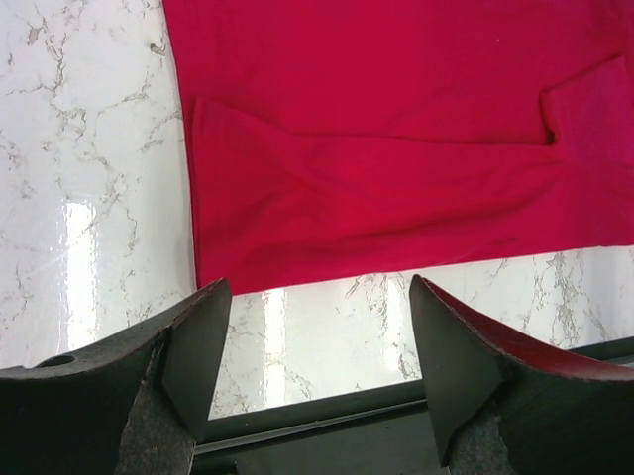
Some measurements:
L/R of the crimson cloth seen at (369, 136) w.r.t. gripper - right
